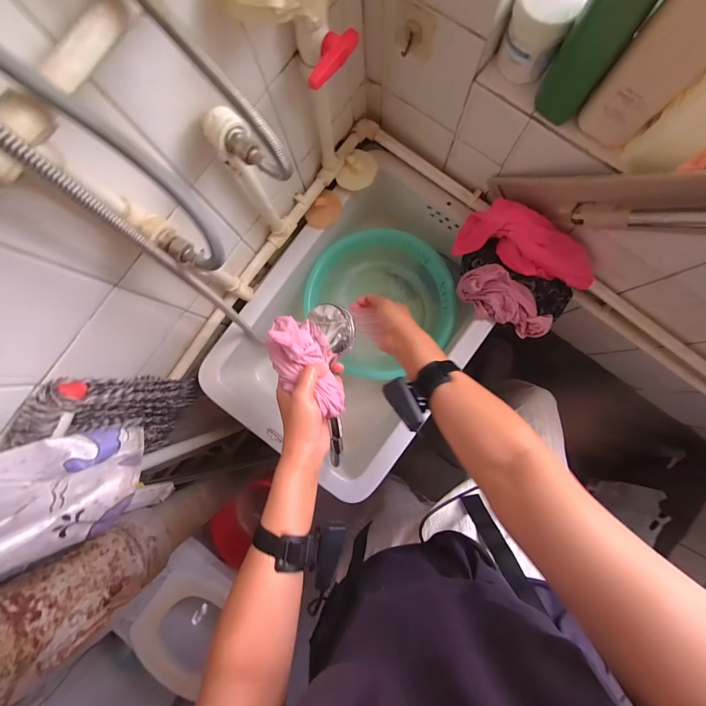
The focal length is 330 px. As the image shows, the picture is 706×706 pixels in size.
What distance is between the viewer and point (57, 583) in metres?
0.417

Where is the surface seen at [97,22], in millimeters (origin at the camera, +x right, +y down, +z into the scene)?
(-172, -223, 222)

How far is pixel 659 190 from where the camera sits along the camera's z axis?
1.249 feet

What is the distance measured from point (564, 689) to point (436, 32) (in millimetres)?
655

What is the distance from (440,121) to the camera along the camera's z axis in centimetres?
53.0

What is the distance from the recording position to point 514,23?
376mm

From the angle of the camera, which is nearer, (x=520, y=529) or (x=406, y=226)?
(x=520, y=529)

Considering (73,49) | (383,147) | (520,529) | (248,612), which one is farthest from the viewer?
(383,147)

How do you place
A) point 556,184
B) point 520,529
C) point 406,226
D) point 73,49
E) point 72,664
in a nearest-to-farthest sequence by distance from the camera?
point 73,49 < point 520,529 < point 556,184 < point 406,226 < point 72,664

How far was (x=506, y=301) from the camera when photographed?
0.574m

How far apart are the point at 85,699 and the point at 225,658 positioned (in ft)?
4.042

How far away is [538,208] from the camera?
526 mm

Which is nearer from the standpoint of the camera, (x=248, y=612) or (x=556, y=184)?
(x=248, y=612)

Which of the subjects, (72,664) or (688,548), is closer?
(688,548)

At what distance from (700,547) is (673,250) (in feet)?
2.472

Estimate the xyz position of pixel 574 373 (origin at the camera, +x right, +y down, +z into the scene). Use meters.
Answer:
(0.645, 0.060, 0.957)

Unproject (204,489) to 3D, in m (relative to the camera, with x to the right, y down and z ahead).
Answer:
(-0.359, 0.330, 0.793)

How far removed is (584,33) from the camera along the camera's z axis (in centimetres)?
33.6

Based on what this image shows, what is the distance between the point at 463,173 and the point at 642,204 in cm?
30.1

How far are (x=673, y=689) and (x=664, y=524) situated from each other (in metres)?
0.944

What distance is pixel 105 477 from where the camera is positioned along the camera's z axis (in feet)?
1.265

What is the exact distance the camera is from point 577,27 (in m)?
0.339

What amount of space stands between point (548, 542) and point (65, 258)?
0.520m
